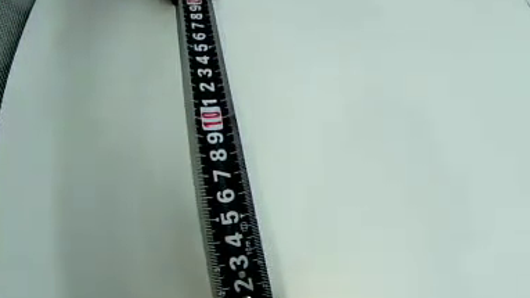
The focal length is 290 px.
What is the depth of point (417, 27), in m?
0.17
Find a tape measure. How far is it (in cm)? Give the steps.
Pixel: (233, 246)
Endpoints: (195, 168), (242, 158)
Span in the image = sqrt((242 - 195)^2 + (168 - 158)^2) = 48 px
True span ≈ 2.2 cm
Distance from the camera = focal length * true span / span in the image = 290 * 2.2 / 48 = 13.3 cm
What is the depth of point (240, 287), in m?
0.12
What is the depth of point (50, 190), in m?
0.15
